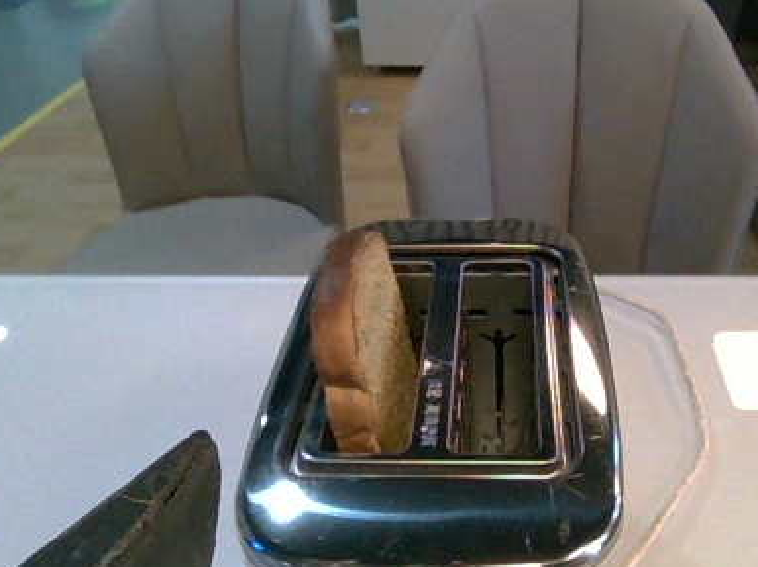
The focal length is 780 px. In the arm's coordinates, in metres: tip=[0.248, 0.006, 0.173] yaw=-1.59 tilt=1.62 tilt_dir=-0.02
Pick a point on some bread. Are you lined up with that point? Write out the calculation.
Bread: at (362, 340)
Going straight down, the gripper lands: below the picture
Error right in the picture ≈ -0.060 m
Error up in the picture ≈ 0.204 m
Picture right, in the arm's axes = (cos(yaw), sin(yaw)) = (cos(-1.59), sin(-1.59)) = (-0.019, -1.000)
Picture up, in the arm's axes = (-sin(yaw), cos(yaw)) = (1.000, -0.019)
Move = error right · picture right + error up · picture up = -0.060 · (-0.019, -1.000) + 0.204 · (1.000, -0.019) = (0.205, 0.056) m
Goal = tip + move = (0.248, 0.006) + (0.205, 0.056) = (0.453, 0.062) m
Length of the move = √(0.205² + 0.056²) = 0.213 m
Lined up (within 0.02 m)? 0.213 ≥ 0.02, so no
